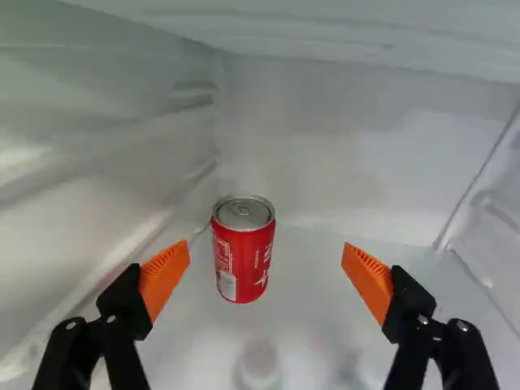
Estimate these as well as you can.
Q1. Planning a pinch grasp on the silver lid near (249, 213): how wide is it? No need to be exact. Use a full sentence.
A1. A gripper closing on the silver lid near (249, 213) needs an opening of about 2 in.

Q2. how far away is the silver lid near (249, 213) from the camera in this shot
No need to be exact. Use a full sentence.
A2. The camera is separated from the silver lid near (249, 213) by 7 in.

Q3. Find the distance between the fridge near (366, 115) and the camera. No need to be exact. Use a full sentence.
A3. The fridge near (366, 115) lies at roughly 10 in from the camera.

